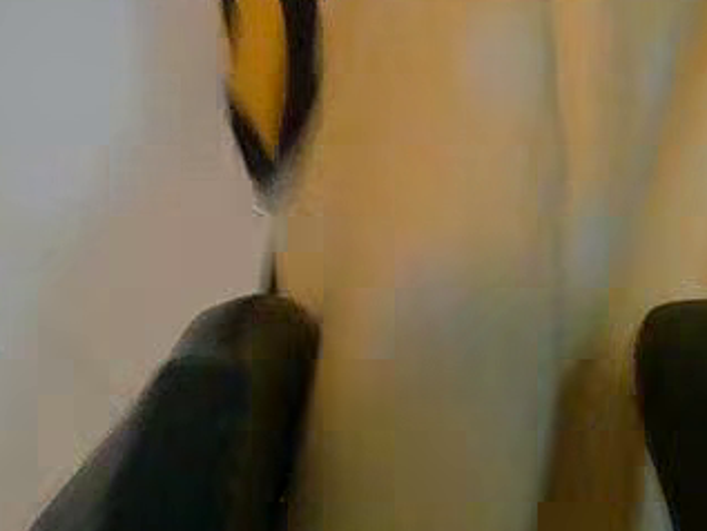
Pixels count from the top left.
1. Compare the depth of the point at (665, 16) and the point at (654, 375); which is closer to the camera?
the point at (654, 375)
2. dist the point at (596, 30) to the point at (255, 413)?
2.5 inches
3. What's the camera depth reading for the point at (596, 30)?
4.2 inches
4. How far from the camera would you say the point at (255, 413) is?
2.9 inches
5. At what distance from the camera does the point at (536, 460) appear?
3.3 inches
6. The point at (531, 478) — depth?
3.3 inches
7. What depth would a depth sensor at the camera report for the point at (230, 400)?
2.8 inches
